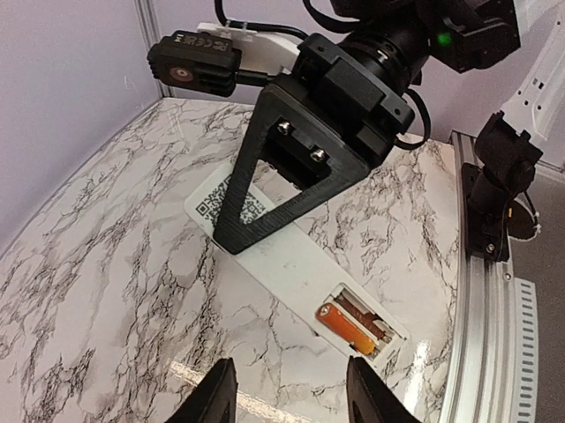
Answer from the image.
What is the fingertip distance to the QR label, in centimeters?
8.6 cm.
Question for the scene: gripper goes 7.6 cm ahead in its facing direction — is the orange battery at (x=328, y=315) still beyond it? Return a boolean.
False
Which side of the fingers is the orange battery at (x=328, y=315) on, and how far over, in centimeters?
That's 2.0 cm right.
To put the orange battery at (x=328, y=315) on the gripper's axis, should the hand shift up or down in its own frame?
Go down.
